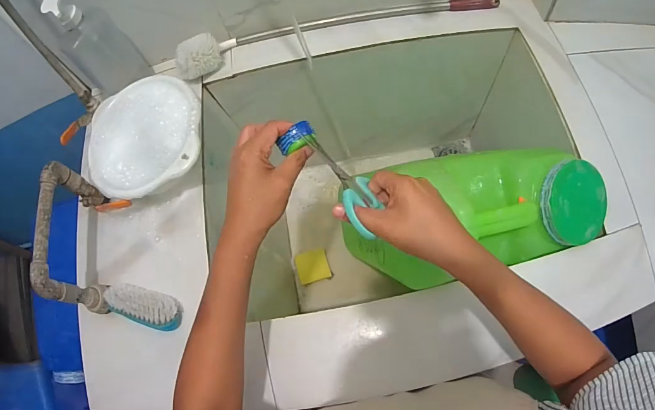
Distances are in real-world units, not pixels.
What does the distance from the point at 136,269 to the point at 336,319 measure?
1.024 ft

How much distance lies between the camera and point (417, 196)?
13.58 inches

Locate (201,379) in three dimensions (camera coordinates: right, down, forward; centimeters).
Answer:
(-12.5, 17.2, 34.2)

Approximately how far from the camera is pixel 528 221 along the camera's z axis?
44.6 cm

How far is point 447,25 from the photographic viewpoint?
1.974 ft

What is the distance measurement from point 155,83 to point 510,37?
630 millimetres

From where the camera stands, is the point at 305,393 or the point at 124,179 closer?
the point at 305,393

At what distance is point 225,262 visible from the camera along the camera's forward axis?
35.1cm

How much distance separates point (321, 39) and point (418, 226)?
1.443 ft

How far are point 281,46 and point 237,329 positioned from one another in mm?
483

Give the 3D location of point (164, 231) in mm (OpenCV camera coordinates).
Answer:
(-248, 42, 556)

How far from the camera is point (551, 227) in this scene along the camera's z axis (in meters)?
0.46

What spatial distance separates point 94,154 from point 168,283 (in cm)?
23.1

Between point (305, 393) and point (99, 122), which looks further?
point (99, 122)

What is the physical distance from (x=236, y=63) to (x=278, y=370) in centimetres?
49.7

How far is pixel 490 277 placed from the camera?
320 mm

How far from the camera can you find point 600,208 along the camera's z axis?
0.46 meters

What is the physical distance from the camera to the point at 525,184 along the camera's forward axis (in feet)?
1.59

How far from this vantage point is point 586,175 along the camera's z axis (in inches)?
17.74

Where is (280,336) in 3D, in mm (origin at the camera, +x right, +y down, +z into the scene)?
(-63, 175, 497)
